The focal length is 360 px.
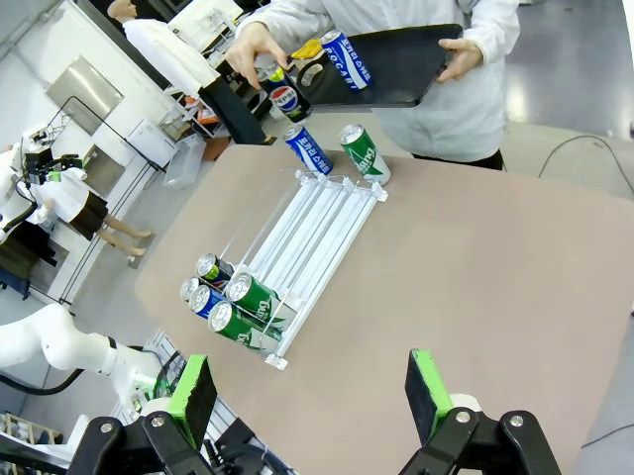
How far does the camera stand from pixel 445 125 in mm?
711

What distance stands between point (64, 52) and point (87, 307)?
2.95m

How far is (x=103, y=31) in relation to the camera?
3.18 m

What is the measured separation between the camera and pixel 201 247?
1072 mm

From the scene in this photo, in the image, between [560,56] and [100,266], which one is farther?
[100,266]

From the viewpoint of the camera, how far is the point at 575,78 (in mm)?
1472

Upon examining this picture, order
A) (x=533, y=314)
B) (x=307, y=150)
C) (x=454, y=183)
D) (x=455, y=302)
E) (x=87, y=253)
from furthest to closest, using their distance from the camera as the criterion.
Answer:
1. (x=87, y=253)
2. (x=307, y=150)
3. (x=454, y=183)
4. (x=455, y=302)
5. (x=533, y=314)

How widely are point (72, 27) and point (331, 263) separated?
441.4 cm

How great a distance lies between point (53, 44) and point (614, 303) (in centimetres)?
480.5

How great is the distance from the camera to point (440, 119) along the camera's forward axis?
698mm

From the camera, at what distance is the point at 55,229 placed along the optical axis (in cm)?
342.5

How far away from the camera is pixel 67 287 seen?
362.0 cm

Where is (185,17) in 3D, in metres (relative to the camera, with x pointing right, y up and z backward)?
(-1.013, 1.865, -2.372)

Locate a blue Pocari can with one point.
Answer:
(347, 54)

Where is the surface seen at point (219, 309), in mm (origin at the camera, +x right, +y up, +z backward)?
(-136, -89, -517)

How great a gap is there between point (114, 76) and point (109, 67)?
133 mm

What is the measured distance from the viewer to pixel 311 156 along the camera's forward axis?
0.74 metres

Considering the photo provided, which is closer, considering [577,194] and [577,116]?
[577,194]
